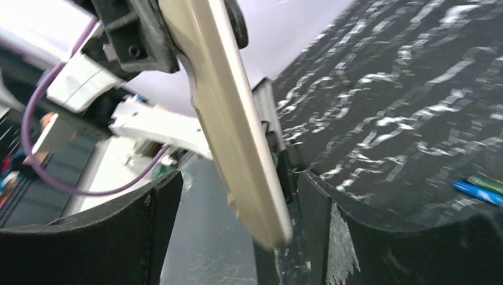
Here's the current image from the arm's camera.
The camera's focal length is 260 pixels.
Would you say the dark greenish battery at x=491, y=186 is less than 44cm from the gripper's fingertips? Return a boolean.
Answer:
true
